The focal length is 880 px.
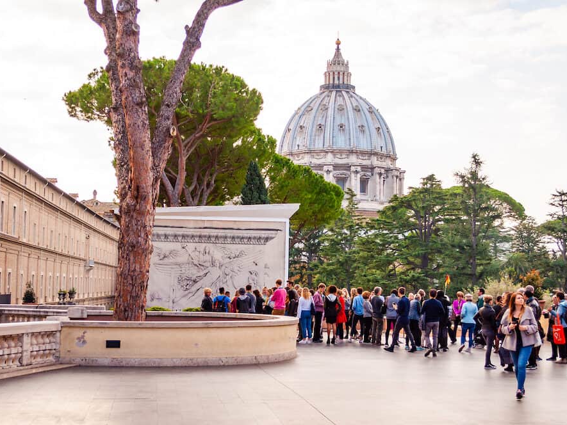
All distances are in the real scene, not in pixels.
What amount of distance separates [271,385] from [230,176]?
38104 mm

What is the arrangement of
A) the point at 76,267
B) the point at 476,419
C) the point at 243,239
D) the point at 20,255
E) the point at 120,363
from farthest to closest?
the point at 76,267
the point at 20,255
the point at 243,239
the point at 120,363
the point at 476,419

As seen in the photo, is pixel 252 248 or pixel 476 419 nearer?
pixel 476 419

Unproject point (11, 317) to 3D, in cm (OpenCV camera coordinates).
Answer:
(-520, 200, 1688)

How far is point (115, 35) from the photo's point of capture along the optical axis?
16.4 m

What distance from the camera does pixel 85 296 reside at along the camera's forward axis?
198 feet

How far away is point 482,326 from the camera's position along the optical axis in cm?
1601

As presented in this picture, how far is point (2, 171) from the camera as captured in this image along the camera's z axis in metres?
36.3

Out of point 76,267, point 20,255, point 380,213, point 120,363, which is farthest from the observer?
point 380,213

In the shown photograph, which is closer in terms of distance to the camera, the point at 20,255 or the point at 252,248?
the point at 252,248

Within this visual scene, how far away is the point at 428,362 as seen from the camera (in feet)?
51.2

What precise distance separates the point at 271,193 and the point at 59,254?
1355cm

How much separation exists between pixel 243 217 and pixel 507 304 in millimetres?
19664

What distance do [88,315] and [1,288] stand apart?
20461mm

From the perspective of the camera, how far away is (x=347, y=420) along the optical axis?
8398 millimetres

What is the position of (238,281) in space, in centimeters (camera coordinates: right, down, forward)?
(-154, 233, 2979)

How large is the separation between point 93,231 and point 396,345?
46.2 metres

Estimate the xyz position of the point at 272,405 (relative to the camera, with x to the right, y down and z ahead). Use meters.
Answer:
(-0.11, 2.03, 9.25)

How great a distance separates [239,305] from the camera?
1958 cm

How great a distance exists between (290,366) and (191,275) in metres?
16.1

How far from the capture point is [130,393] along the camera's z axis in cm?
984

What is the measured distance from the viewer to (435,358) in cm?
1676

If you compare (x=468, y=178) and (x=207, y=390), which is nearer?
(x=207, y=390)
